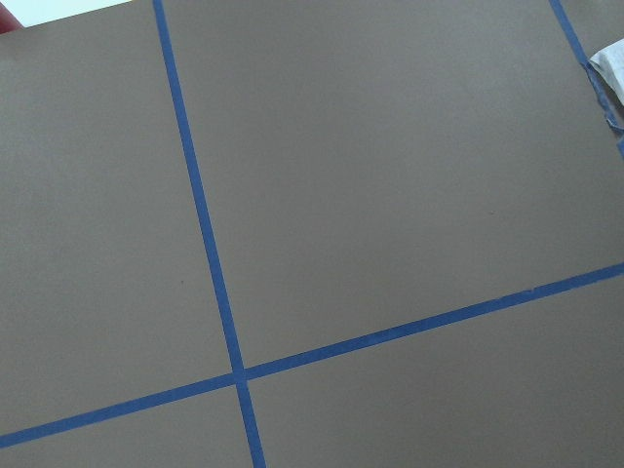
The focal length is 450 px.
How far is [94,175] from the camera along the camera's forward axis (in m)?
0.442

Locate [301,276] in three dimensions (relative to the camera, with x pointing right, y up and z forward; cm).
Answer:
(-1.0, -3.6, 41.4)

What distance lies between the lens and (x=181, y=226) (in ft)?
1.403

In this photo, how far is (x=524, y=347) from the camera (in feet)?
1.295

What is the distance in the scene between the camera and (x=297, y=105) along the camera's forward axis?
0.453m

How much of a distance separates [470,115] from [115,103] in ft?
1.165

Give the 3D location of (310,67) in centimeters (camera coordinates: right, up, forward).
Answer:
(-0.2, 17.2, 46.2)

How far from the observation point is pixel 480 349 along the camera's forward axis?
396mm

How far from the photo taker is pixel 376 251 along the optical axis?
1.370 feet

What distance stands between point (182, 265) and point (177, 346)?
2.86 inches

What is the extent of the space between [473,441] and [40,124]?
1.653ft

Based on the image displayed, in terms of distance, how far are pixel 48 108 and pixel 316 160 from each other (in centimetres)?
27.9

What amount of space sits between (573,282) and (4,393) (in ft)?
1.691

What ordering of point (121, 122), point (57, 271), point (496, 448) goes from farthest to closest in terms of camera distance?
point (121, 122)
point (57, 271)
point (496, 448)

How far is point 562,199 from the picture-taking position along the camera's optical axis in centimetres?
42.4

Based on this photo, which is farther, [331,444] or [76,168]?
[76,168]

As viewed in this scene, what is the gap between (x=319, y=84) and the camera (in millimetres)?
458

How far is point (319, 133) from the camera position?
446 mm

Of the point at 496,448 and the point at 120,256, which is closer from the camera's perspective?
the point at 496,448

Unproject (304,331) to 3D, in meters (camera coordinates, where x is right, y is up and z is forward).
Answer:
(-0.007, -0.085, 0.403)

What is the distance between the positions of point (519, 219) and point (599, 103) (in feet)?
0.488

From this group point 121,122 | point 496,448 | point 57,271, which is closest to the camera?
point 496,448

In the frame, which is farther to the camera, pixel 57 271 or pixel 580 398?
pixel 57 271
